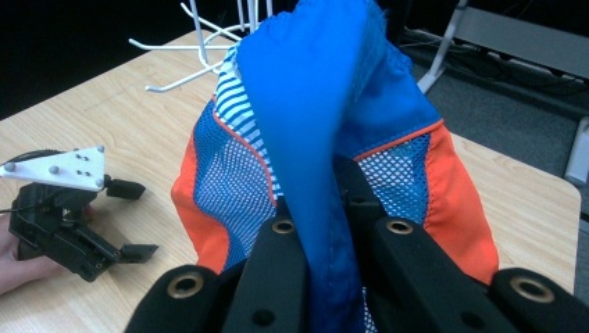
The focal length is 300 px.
For the log: distance between the surface at (117, 211) and the surface at (239, 206) in centimeters? Round it. Straight line: 34 centimeters.
Estimate the distance from the camera to the surface at (117, 211). Answer in centimeters. Round it. Looks like 39 centimeters.
Say whether the surface at (239, 206) is located less than 20 centimeters from the camera that shot this. Yes
Quick one: depth of the surface at (448, 110) in centimeters? Round it. About 145 centimeters.
Depth estimate for the surface at (174, 15), please. Answer in centimeters. Round it. The camera is 145 centimeters from the surface at (174, 15).
How far away from the viewer does the surface at (152, 24) sit in centimeters? Round it. Approximately 138 centimeters.
So how far away from us is the surface at (575, 183) in this picture in centimeters? Round it. Maybe 115 centimeters.
